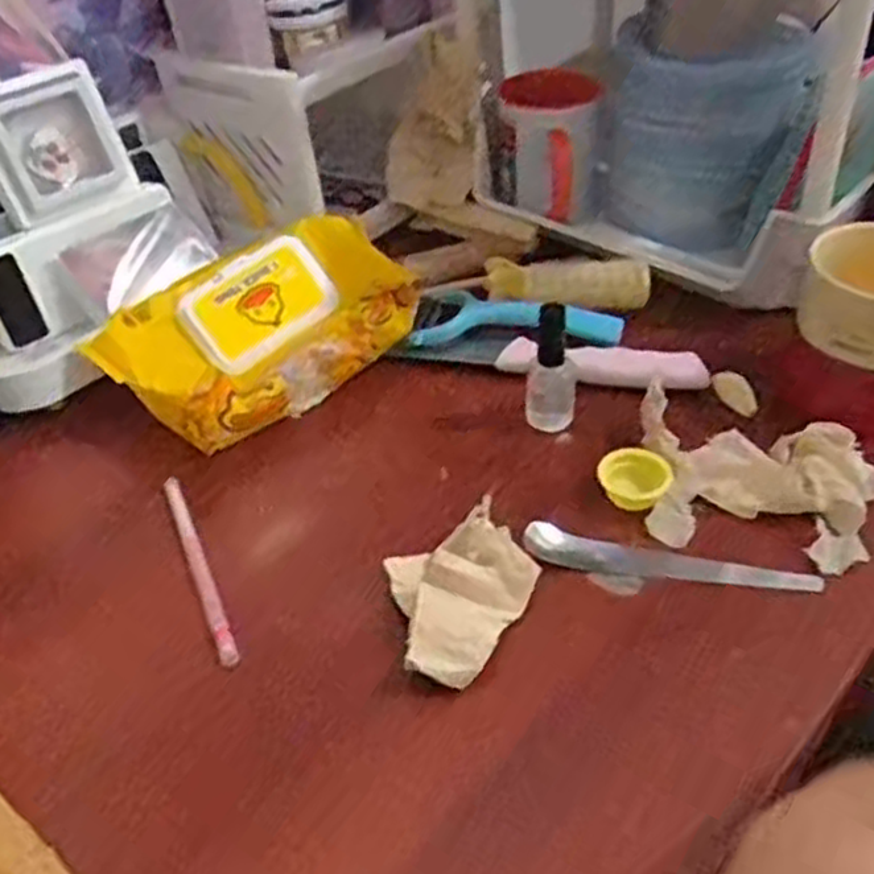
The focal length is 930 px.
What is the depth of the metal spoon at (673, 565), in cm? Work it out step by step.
Edges: (523, 533), (819, 591)
True size across the view ≈ 15.2 cm
Size in the image = √((819 − 523)² + (591 − 533)²) = 302 px
Depth = focal length × true size / size in the image = 930 × 15.2 / 302 = 46.8 cm
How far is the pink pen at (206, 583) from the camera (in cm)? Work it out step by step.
Edges: (169, 477), (233, 668)
True size across the view ≈ 10.5 cm
Size in the image = √((233 − 169)² + (668 − 477)²) = 201 px
Depth = focal length × true size / size in the image = 930 × 10.5 / 201 = 48.6 cm
